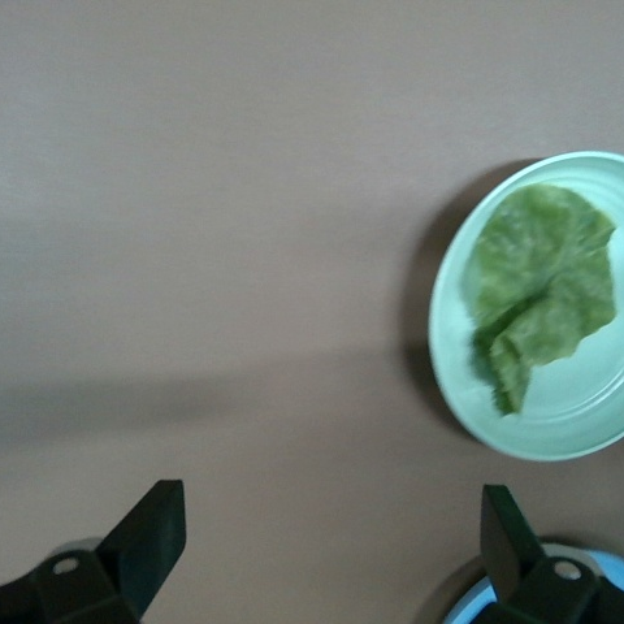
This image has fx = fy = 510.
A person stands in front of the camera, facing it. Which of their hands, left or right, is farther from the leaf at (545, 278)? right
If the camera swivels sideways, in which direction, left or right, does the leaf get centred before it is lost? right
